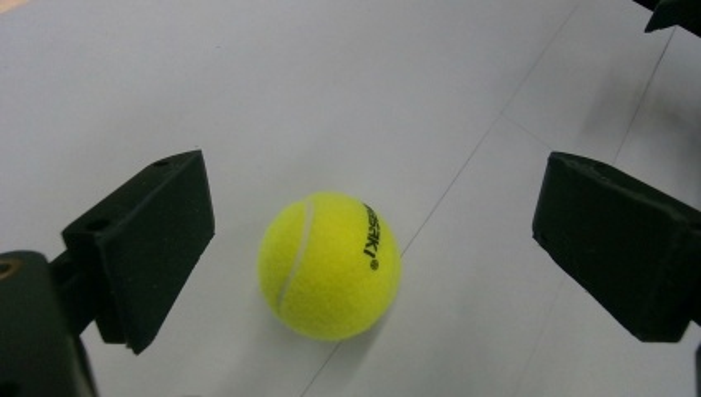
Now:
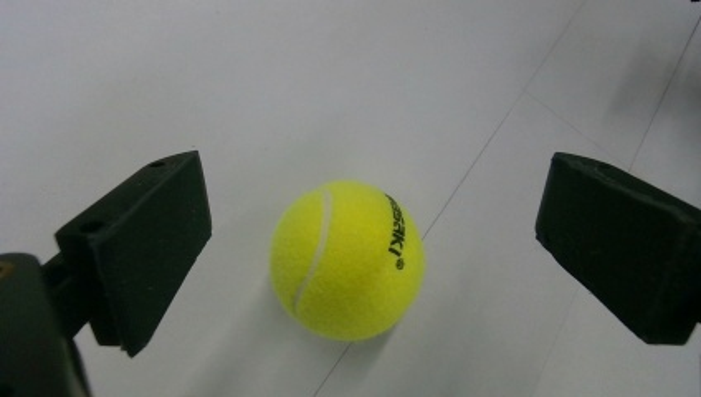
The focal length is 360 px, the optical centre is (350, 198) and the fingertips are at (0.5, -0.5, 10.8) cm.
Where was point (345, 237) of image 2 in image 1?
[323, 239]
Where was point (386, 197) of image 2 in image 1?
[363, 206]
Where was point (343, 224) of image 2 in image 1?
[322, 228]
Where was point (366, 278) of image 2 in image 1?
[342, 277]
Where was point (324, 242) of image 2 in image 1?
[305, 244]
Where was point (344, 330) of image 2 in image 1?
[324, 326]
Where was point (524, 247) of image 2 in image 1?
[507, 254]
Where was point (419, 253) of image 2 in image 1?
[394, 257]
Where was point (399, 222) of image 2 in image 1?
[374, 227]
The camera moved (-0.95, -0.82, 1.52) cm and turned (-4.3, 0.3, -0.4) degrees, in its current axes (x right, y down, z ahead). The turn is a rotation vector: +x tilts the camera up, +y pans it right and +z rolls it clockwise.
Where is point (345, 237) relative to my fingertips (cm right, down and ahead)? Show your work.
Same point in image 1: (323, 239)
Lens distortion: small
Corrected for the turn = (323, 239) rotated by (4.3, -0.3, 0.4) degrees = (321, 212)
Shift in y = 212 - 237 = -25 px
Pixels from centre = 212 - 198 = 14 px
Depth = (focal length * move down - pixels from centre * move ahead) / shift = (360 * (-0.82) - 14 * 1.52) / (-25) = (-295.2 - 21.28) / (-25) = -316.48 / (-25) = 12.7 cm
Right of the camera = (x - centre x) * depth / focal length = (345 - 350) * 12.7 / 360 = -0.2 cm
Down from the camera = (y - centre y) * depth / focal length = (237 - 198) * 12.7 / 360 = 1.4 cm
Offset = (right, down, depth) - fingertips = (-0.2, 1.4, 12.7) - (0.5, -0.5, 10.8) = (-0.7, 1.9, 1.9) cm
Is that point where the fingertips would close? no
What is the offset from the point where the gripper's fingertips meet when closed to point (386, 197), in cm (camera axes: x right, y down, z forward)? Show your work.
Same point in image 1: (363, 206)
Lens distortion: small
Corrected for the turn = (363, 206) rotated by (4.3, -0.3, 0.4) degrees = (361, 179)
Shift in x = 361 - 386 = -25 px
Pixels from centre = 361 - 350 = 11 px
Depth = (focal length * move right - pixels from centre * move ahead) / shift = (360 * (-0.95) - 11 * 1.52) / (-25) = (-342 - 16.72) / (-25) = -358.72 / (-25) = 14.3 cm
Right of the camera = (x - centre x) * depth / focal length = (386 - 350) * 14.3 / 360 = 1.4 cm
Down from the camera = (y - centre y) * depth / focal length = (197 - 198) * 14.3 / 360 = 0.0 cm
Offset = (right, down, depth) - fingertips = (1.4, 0.0, 14.3) - (0.5, -0.5, 10.8) = (0.9, 0.5, 3.5) cm
Is that point where the fingertips would close? no
